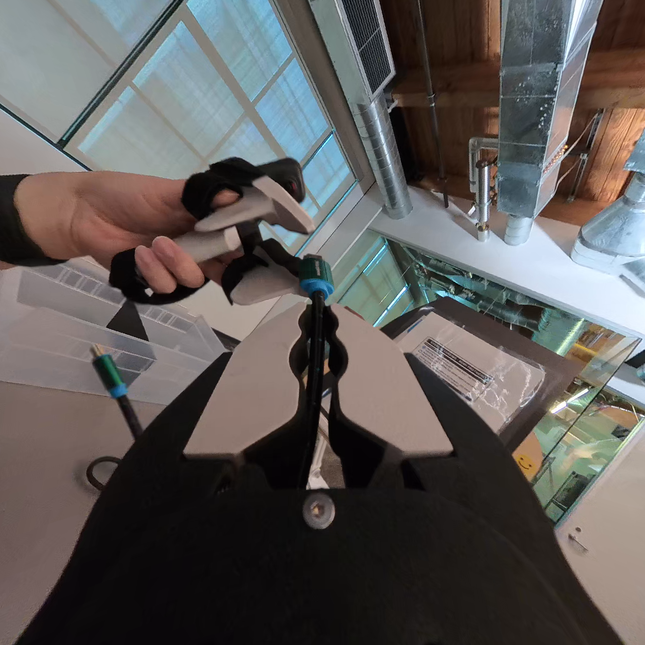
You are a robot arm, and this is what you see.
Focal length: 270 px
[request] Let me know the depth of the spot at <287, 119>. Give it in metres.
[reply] About 2.78 m
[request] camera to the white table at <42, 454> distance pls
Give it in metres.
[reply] About 0.26 m
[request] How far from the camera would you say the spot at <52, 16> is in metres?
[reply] About 1.66 m
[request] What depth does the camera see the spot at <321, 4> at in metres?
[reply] About 1.83 m
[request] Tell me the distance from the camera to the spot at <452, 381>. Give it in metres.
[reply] About 0.45 m
